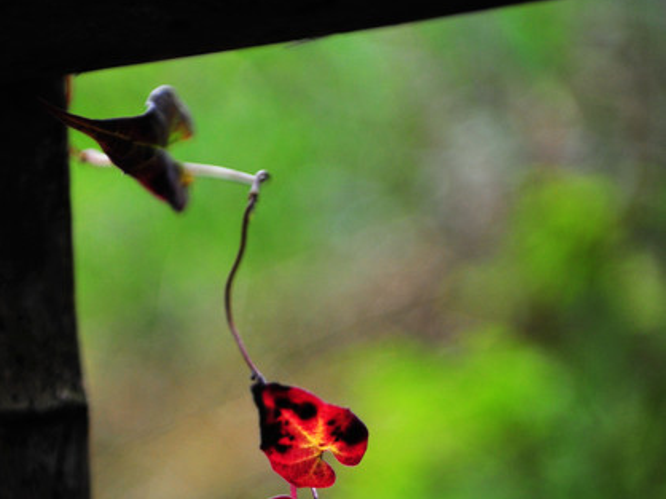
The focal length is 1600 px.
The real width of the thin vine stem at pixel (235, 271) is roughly 0.002 m.
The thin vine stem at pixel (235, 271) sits 0.556 m from the camera.
